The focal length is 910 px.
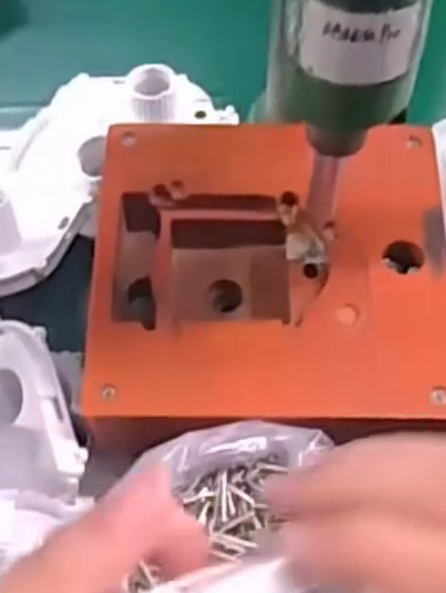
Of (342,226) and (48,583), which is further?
(342,226)

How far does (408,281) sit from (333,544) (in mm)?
225

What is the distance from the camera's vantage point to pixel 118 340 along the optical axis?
1.225 ft

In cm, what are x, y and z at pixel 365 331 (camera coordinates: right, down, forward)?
(5.8, 1.5, 37.2)

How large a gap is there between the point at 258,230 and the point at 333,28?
0.530 ft

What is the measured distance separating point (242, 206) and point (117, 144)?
0.207ft

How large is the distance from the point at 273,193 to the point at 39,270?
11.4cm

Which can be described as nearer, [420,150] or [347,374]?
[347,374]

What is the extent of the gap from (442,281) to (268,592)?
227 millimetres

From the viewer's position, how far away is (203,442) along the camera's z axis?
337 millimetres

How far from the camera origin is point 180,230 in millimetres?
420

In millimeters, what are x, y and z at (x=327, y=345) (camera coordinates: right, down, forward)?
(43, 20, 371)

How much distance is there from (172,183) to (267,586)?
254mm

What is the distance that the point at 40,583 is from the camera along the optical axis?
182 mm

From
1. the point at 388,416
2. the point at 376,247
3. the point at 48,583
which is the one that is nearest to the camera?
the point at 48,583

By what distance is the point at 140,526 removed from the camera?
18.7 centimetres

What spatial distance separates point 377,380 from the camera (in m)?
0.363

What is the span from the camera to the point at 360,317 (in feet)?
1.229

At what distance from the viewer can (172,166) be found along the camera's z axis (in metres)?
0.416

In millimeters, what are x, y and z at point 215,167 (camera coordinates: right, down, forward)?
(-3, -57, 418)

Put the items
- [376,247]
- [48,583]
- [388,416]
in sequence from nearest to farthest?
[48,583] → [388,416] → [376,247]

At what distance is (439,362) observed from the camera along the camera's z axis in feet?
1.195

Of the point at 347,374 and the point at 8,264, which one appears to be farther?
the point at 8,264
